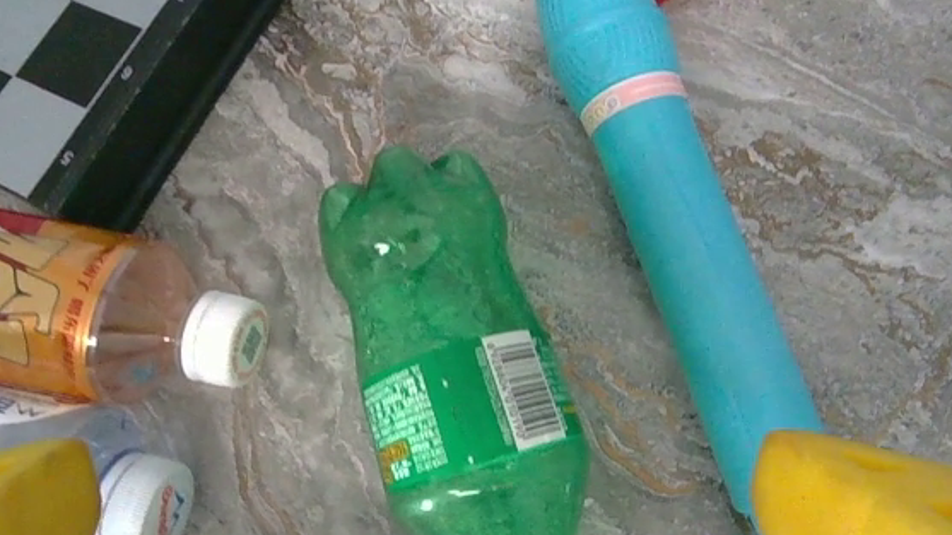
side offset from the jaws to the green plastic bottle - 0.8cm right.
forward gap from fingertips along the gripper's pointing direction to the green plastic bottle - 7.2cm.
